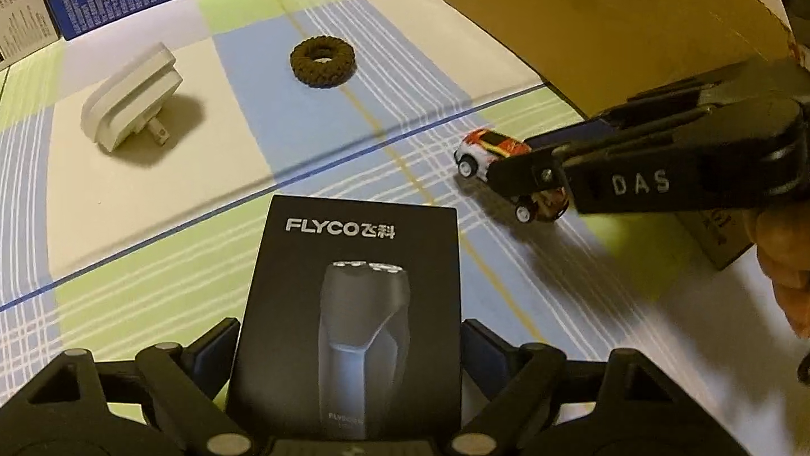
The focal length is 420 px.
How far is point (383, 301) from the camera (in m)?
0.136
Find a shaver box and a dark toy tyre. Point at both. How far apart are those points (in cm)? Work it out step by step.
Shaver box: at (349, 350), depth ≈ 12.7 cm
Dark toy tyre: at (309, 56), depth ≈ 28.8 cm
Difference across the image ≈ 16.4 cm
Depth difference = 28.8 − 12.7 = 16.1 cm
Distance = √(difference across the image² + depth difference²) = √(16.4² + 16.1²) = 23.0 cm
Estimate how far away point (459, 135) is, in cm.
25.9
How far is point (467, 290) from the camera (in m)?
0.201
